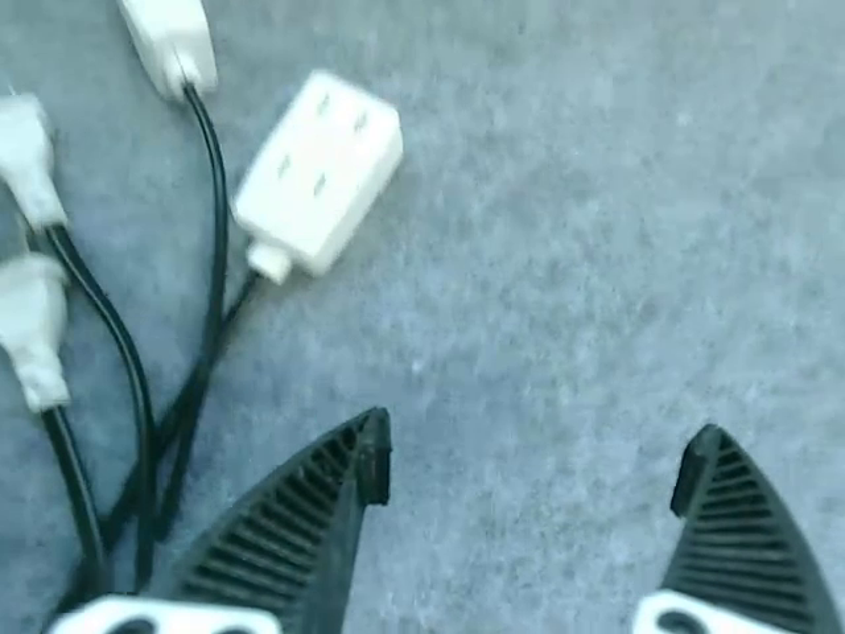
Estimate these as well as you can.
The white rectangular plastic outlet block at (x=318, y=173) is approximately 3.3 centimetres in width.
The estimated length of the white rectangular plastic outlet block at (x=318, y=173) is 5.8 centimetres.
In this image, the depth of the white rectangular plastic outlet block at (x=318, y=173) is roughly 16.1 centimetres.
